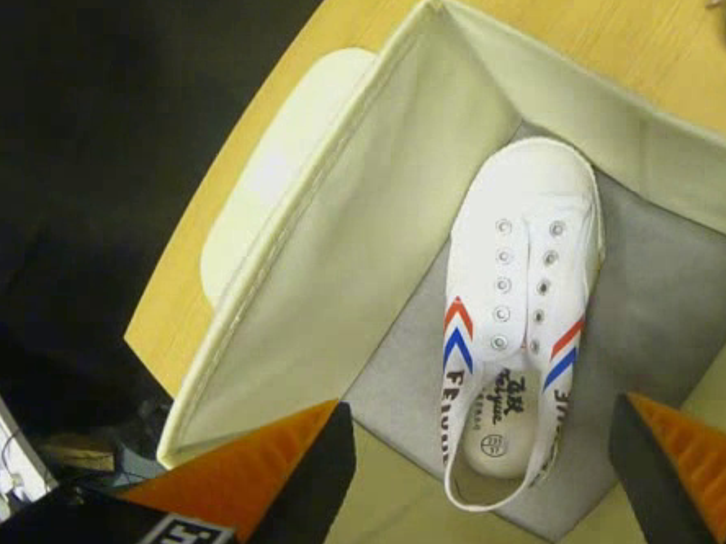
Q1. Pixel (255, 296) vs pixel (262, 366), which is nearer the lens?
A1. Pixel (255, 296)

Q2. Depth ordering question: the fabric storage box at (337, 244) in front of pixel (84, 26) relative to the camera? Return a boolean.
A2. True

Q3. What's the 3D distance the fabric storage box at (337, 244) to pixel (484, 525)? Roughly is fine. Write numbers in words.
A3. Twenty-two centimetres

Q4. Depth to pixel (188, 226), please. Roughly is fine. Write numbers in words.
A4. Forty-nine centimetres

